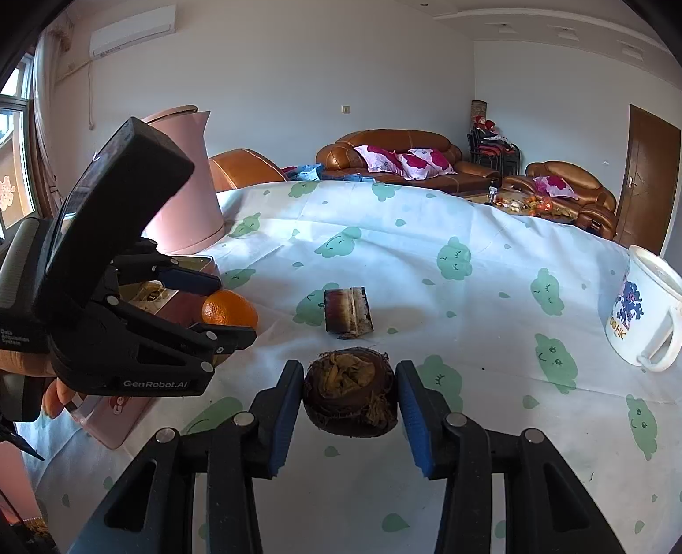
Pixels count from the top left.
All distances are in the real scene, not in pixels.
(1) Can you measure point column 542, row 403 to point column 217, row 119?
Solution: Around 2655 millimeters
(2) In this image, is point column 346, row 99 over 4000 millimeters away from the camera?
Solution: No
(3) Depth of point column 408, row 311 minus depth of point column 542, row 403?
Solution: Around 97 millimeters
(4) Estimate depth: point column 217, row 119.
Solution: Around 1933 millimeters
